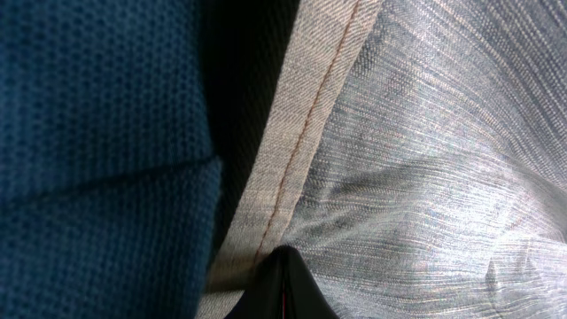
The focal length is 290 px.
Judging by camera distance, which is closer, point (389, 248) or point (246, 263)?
point (246, 263)

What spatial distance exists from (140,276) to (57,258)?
1.8cm

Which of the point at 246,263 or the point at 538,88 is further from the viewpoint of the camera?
the point at 538,88

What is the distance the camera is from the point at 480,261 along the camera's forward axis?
0.523 ft

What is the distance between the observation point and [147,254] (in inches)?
2.79

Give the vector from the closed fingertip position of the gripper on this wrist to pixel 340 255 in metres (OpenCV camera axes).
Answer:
(0.023, 0.004, 0.017)

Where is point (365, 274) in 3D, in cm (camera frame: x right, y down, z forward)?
(3.5, 4.9, 12.4)

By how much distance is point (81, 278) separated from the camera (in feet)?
0.21

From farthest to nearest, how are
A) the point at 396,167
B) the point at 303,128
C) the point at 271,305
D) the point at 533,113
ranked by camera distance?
the point at 533,113
the point at 396,167
the point at 303,128
the point at 271,305

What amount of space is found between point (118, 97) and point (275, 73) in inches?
1.44

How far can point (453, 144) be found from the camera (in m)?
0.12

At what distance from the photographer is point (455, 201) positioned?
0.13m

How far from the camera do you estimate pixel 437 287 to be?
150 millimetres

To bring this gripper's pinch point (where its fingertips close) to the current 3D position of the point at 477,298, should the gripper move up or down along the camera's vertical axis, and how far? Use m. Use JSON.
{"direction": "down", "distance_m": 0.048}

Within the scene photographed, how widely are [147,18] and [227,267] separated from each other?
6.7cm

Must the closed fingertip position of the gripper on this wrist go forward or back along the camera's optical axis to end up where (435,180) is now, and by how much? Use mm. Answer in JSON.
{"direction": "forward", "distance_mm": 28}

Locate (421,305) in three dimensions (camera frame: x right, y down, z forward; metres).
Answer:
(0.072, 0.076, 0.149)

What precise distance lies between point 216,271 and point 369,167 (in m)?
0.06

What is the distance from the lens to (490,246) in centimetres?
15.8

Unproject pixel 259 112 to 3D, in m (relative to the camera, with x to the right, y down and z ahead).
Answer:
(-0.006, -0.012, 0.074)

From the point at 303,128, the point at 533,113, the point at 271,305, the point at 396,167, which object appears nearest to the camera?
the point at 271,305

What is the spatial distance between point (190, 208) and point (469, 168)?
122 millimetres

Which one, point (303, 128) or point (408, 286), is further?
point (408, 286)

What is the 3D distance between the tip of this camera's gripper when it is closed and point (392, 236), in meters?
0.06

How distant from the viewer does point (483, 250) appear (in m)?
0.16

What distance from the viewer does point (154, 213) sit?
70 mm
